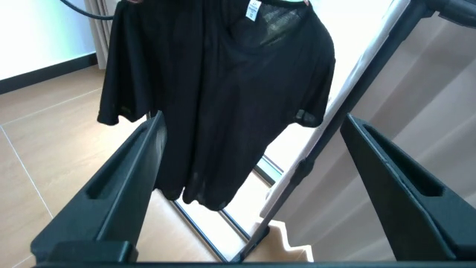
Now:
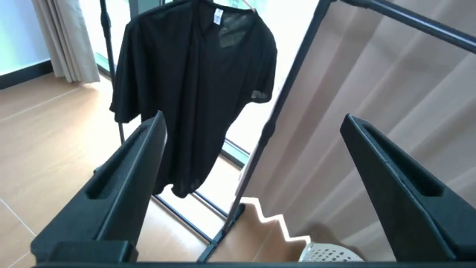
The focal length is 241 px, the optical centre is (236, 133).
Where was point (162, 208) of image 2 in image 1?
[182, 218]
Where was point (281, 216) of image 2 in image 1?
[309, 247]
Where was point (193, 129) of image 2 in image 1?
[213, 155]
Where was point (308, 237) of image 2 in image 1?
out of view
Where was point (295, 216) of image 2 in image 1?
[327, 251]
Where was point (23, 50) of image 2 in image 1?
[75, 41]
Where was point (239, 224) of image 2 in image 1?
[260, 249]
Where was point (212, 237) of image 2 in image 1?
[228, 259]
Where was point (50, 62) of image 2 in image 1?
[95, 54]
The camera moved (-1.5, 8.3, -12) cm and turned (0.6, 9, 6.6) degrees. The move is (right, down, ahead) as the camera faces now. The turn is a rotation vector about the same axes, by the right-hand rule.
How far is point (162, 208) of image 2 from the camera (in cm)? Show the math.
In image 1: (182, 218)
Lens distortion: small
Corrected for the turn = (182, 218) rotated by (-0.6, -9, -6.6) degrees = (151, 233)
Disparity in y = 233 − 208 = 25 px
Pixels from centre = 233 − 133 = 100 px
Depth = (focal length × move down − pixels from centre × move ahead) ÷ disparity = (241 × 8.3 − 100 × (-12)) ÷ 25 = (2000.3 − (-1200)) ÷ 25 = 3200.3 ÷ 25 = 128.0 cm
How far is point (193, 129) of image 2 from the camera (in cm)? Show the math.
In image 1: (213, 155)
Lens distortion: small
Corrected for the turn = (213, 155) rotated by (-0.6, -9, -6.6) degrees = (177, 163)
Disparity in y = 163 − 129 = 34 px
Pixels from centre = 163 − 133 = 30 px
Depth = (focal length × move down − pixels from centre × move ahead) ÷ disparity = (241 × 8.3 − 30 × (-12)) ÷ 34 = (2000.3 − (-360)) ÷ 34 = 2360.3 ÷ 34 = 69.4 cm
